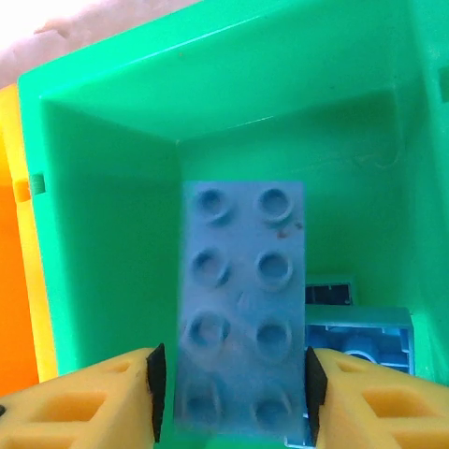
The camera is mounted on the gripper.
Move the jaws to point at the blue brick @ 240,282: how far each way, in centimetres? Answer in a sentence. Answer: Adjust 0.2 cm to the right and 2.2 cm up.
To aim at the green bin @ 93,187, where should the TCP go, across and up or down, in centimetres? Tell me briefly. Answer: Roughly 4.8 cm to the left and 3.0 cm up.
